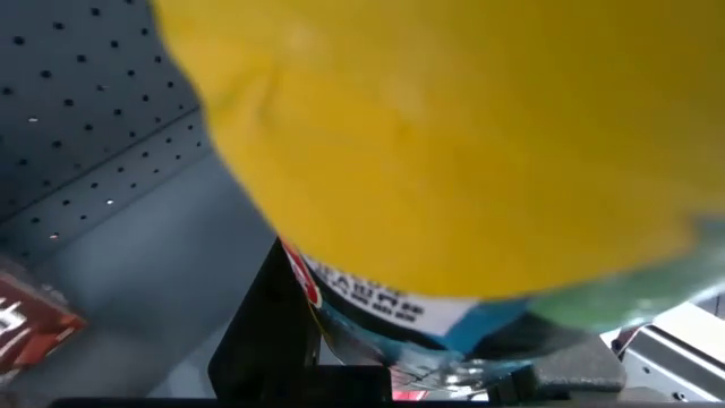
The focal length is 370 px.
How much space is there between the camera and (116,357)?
0.276 meters

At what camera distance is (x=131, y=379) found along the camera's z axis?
0.883ft

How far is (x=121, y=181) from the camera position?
0.339 metres

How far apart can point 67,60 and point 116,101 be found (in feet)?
0.146

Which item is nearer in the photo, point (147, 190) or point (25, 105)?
point (25, 105)

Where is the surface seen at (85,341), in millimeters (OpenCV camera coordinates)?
(-212, 102, 281)

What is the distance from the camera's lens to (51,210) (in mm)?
305

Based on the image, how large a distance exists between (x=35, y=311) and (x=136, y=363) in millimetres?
74

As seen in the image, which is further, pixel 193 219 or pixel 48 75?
pixel 193 219

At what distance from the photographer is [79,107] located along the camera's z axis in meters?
0.281

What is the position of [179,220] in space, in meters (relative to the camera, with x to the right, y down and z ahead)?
(-0.173, 0.013, 0.349)

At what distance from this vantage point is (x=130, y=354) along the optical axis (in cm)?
27.9

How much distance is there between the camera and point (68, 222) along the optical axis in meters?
0.321

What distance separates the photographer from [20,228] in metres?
0.295

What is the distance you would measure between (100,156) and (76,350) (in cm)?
15.4

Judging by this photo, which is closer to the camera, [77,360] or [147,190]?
[77,360]

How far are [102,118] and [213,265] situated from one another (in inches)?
5.80

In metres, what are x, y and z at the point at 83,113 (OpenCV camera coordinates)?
(-0.215, -0.071, 0.285)

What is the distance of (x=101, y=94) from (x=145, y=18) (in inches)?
2.64

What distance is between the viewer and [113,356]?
0.277 m

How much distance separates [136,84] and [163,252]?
0.142 meters
